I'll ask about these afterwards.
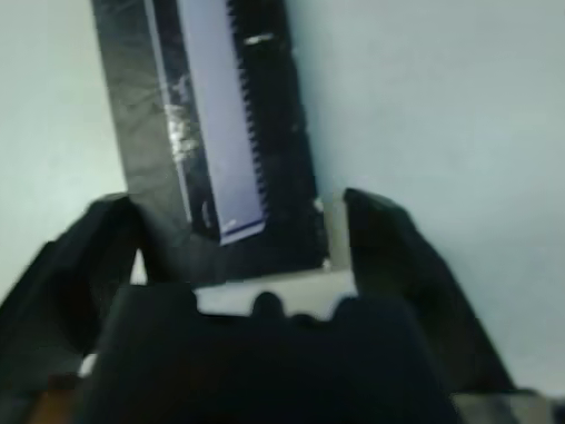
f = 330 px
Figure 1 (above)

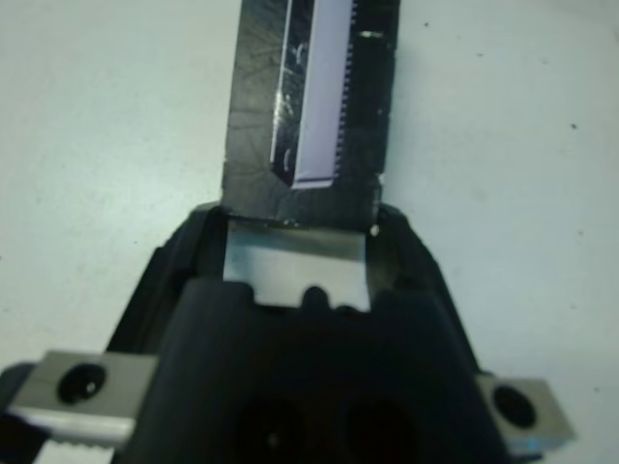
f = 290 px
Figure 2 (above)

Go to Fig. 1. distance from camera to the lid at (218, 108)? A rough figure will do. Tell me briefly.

9 cm, roughly.

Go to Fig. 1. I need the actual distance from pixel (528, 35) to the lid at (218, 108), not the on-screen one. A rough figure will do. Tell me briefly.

Around 11 cm, point to point.

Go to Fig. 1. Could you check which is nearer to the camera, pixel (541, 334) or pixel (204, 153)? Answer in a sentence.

Pixel (204, 153) is nearer the lens.

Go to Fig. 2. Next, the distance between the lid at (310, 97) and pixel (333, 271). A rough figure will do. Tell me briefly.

Approximately 7 cm.

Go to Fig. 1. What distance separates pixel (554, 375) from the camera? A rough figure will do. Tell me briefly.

Roughly 12 cm from the viewpoint.

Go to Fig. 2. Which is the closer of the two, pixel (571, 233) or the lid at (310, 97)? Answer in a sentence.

That's the lid at (310, 97).

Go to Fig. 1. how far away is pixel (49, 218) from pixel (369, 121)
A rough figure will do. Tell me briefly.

approx 12 cm

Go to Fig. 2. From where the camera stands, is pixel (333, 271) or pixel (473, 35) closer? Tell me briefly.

Pixel (333, 271), I think.

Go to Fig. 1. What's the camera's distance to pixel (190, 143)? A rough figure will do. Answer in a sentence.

It's about 9 cm away.

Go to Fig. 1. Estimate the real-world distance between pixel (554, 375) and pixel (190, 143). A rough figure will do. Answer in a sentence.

It comes to 14 cm.

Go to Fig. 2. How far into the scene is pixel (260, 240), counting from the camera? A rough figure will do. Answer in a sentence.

I'd estimate 13 cm.

